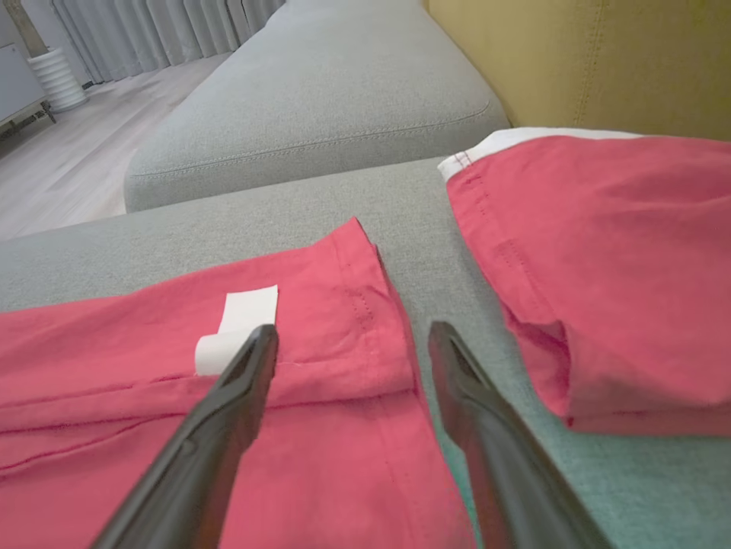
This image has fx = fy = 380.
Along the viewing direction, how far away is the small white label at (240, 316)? Roughly 0.166 meters.
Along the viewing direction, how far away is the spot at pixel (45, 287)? Roughly 0.236 meters.
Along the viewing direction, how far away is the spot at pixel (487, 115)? Roughly 0.486 meters.
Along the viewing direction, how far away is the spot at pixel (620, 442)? Roughly 0.121 meters.
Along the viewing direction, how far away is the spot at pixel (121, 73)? Roughly 3.239 meters.
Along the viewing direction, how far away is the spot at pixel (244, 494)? Roughly 0.115 meters.
